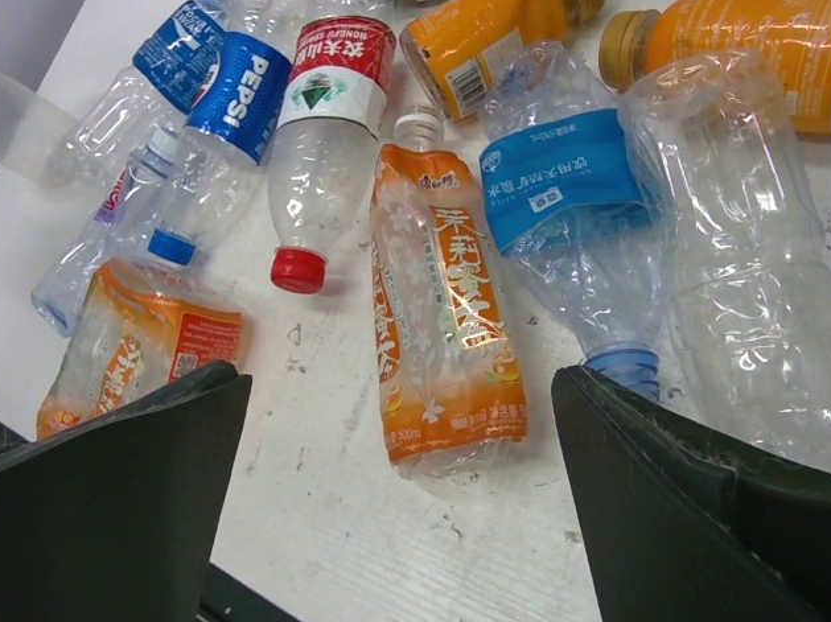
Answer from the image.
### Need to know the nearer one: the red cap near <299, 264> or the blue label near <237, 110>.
the red cap

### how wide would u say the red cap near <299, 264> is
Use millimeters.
30 mm

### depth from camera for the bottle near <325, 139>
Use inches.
13.7 in

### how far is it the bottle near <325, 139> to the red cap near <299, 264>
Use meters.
0.079 m

